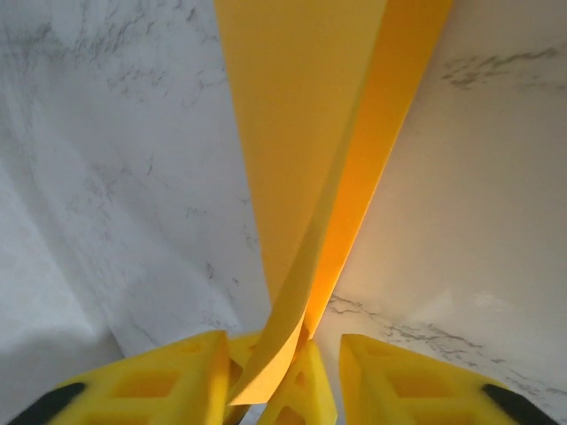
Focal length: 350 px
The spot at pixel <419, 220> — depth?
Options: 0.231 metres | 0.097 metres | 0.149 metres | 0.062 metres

0.097 metres

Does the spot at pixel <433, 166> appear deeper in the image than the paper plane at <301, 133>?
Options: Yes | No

No

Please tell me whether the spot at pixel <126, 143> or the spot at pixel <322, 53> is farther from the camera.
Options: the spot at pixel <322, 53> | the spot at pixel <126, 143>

the spot at pixel <126, 143>

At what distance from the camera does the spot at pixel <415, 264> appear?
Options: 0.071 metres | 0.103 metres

0.103 metres

